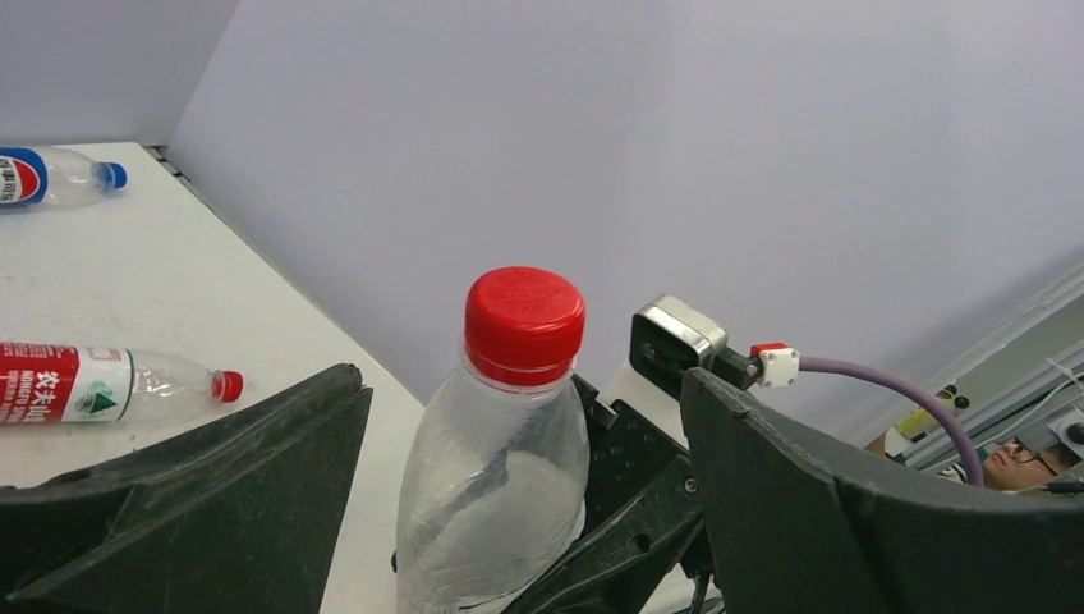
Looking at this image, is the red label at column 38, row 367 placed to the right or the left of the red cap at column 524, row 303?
Left.

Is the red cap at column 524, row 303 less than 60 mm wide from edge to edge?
Yep.

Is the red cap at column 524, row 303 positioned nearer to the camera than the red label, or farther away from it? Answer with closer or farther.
Closer.

